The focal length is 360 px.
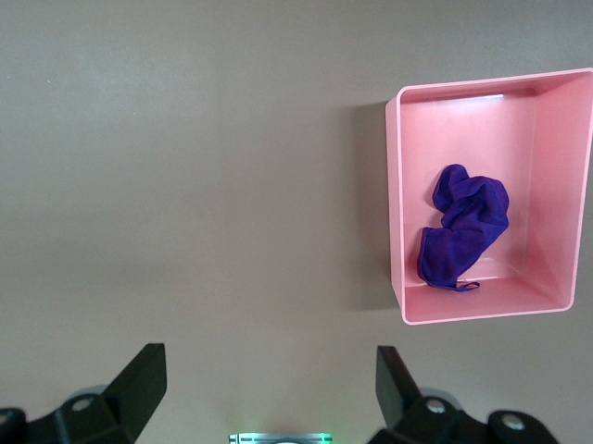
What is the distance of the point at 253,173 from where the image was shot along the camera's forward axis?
21.81 inches

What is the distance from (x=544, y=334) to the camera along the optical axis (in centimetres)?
62.8

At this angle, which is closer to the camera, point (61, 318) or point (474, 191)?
point (474, 191)

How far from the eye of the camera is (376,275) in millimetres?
599

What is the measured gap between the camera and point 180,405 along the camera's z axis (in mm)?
667

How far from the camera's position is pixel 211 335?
2.061 ft

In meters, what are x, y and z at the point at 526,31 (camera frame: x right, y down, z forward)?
(0.322, -0.271, 0.502)

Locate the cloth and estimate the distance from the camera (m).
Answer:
(462, 225), 0.528 m

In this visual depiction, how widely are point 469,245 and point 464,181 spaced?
9.5 cm

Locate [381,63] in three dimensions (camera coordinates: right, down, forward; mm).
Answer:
(119, -231, 513)

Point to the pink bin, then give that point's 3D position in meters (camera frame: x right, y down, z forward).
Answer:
(396, 203), at (0.136, -0.027, 0.500)

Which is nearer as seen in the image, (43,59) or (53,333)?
(43,59)

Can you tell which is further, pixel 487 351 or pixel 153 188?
pixel 487 351

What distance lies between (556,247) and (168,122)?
1.980 ft

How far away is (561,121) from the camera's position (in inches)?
19.02

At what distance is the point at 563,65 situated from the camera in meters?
0.51

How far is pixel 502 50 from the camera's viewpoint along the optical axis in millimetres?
508

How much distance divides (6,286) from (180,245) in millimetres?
312

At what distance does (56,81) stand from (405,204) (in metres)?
0.55
